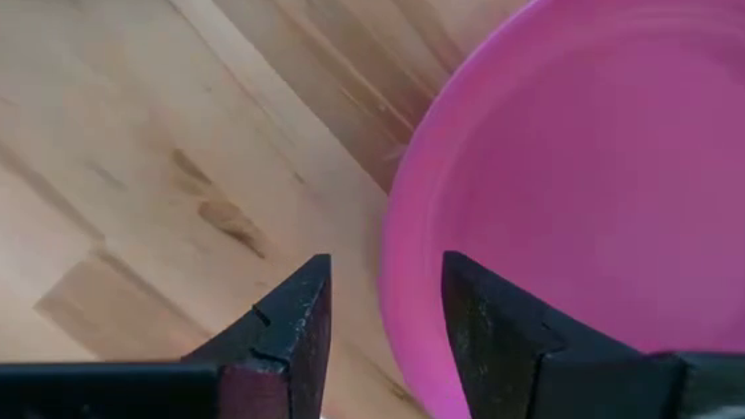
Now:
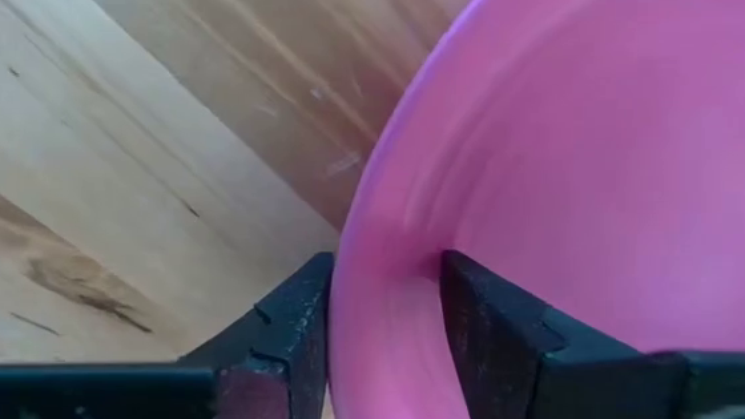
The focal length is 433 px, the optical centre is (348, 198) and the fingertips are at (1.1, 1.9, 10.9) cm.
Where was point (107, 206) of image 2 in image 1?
[249, 172]
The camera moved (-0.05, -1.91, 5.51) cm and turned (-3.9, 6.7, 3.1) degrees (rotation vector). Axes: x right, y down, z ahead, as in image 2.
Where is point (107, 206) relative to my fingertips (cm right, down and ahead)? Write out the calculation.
In image 1: (249, 172)
Lens distortion: small
With the camera's turn undone = (249, 172) rotated by (3.9, -6.7, -3.1) degrees = (191, 148)
Parallax in x = 191 - 107 = 84 px
Pixels from centre = 191 - 348 = -157 px
Depth = (focal length × move right - pixels from centre × move ahead) / parallax = (433 × (-0.05) - (-157) × 5.51) / 84 = (-21.65 - (-865.07)) / 84 = 843.42 / 84 = 10.0 cm
Right of the camera = (x - centre x) × depth / focal length = (107 - 348) × 10.0 / 433 = -5.6 cm
Down from the camera = (y - centre y) × depth / focal length = (206 - 198) × 10.0 / 433 = 0.2 cm
From the fingertips = (right, down, depth) - fingertips = (-5.6, 0.2, 10.0) - (1.1, 1.9, 10.9) = (-6.7, -1.7, -0.9) cm
Between the fingers? no
